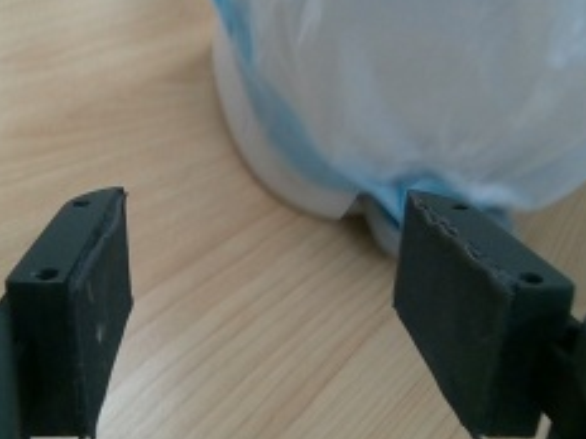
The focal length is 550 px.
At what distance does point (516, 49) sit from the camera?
16.6 cm

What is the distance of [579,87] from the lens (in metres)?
0.174

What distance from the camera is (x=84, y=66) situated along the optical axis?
0.972ft

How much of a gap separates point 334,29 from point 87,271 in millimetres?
130

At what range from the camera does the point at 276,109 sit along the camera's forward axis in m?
0.234

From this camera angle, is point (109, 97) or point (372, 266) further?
point (109, 97)

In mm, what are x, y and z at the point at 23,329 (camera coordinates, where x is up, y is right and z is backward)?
(-16, -38, -74)

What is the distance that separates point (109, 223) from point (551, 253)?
0.276m

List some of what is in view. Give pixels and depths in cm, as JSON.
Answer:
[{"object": "bin", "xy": [327, 195], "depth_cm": 25.6}]

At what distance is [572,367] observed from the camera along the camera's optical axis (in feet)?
0.257

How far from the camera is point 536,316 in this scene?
0.268 ft

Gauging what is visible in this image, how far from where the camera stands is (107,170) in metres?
0.253

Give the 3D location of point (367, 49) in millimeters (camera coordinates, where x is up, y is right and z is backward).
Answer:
(55, 23, -182)

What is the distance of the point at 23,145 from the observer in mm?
247

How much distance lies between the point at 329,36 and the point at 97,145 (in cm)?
13.5

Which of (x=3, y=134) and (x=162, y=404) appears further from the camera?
(x=3, y=134)

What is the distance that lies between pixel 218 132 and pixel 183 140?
22mm

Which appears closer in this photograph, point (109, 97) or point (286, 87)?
point (286, 87)
